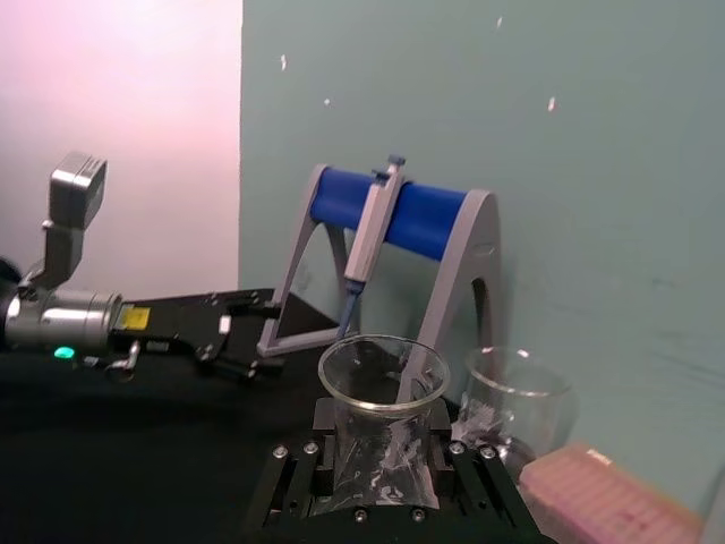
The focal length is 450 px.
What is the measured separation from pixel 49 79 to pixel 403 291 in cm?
81.0

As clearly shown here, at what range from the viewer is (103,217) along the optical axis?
38.29 inches

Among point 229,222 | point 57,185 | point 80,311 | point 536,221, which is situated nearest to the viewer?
point 57,185

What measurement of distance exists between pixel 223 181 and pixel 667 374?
0.975m

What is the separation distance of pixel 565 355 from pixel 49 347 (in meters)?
0.470

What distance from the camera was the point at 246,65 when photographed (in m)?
1.026

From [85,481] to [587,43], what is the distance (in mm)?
588

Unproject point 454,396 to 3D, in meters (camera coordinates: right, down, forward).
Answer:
(0.123, 0.161, 0.578)

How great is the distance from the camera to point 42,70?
2.794 ft

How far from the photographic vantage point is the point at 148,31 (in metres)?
0.920

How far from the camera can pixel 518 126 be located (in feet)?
1.526

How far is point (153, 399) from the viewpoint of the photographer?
0.506m

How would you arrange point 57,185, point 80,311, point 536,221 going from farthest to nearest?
1. point 536,221
2. point 80,311
3. point 57,185

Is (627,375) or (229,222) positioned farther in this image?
(229,222)

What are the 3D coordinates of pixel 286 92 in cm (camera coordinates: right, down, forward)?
(-14.6, -35.7, 88.1)

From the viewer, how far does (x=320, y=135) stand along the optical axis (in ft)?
2.592

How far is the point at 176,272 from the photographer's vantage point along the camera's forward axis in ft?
3.560

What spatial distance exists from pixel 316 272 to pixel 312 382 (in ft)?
0.975

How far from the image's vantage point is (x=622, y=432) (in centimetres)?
40.2

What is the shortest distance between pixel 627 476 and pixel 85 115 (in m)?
1.072

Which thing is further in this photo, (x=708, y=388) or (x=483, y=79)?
(x=483, y=79)

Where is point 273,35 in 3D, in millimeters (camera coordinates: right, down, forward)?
(-176, -484, 907)

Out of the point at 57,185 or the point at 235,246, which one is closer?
the point at 57,185
